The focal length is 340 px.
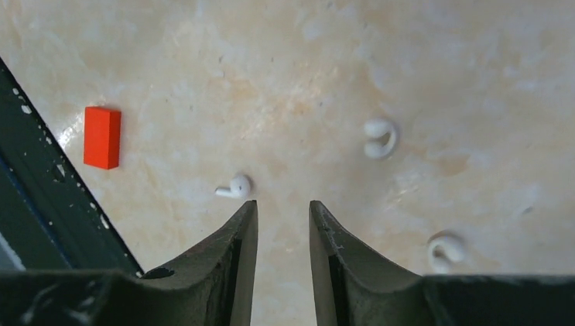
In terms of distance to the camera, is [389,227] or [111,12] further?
[111,12]

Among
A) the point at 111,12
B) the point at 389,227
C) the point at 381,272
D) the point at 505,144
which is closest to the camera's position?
the point at 381,272

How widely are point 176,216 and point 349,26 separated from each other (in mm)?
208

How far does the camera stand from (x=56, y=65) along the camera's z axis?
0.292 metres

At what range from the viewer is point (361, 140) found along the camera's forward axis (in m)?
0.240

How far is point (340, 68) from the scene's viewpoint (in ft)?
0.765

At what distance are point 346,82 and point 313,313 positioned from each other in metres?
0.188

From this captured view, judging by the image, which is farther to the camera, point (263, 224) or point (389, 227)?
point (263, 224)

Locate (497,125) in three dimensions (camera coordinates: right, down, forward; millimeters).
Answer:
(138, -24, 216)

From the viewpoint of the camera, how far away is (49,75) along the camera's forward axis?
0.972ft

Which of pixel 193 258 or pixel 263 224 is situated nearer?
pixel 193 258

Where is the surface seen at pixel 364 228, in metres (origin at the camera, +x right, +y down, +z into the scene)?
(0.059, 0.050, 0.253)

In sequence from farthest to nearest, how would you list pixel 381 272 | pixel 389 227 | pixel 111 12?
pixel 111 12 > pixel 389 227 > pixel 381 272

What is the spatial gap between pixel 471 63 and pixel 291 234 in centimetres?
17.7

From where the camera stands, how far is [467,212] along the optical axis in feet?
0.761

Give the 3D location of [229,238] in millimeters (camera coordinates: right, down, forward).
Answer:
(-17, 22, 98)

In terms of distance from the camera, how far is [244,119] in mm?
259

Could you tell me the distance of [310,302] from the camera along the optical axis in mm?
278

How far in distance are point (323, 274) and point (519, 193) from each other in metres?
0.195

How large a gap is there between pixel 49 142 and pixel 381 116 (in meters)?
0.297

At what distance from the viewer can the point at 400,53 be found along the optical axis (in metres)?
0.221

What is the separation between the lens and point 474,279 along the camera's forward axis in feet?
0.110

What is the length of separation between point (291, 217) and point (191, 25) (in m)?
0.167
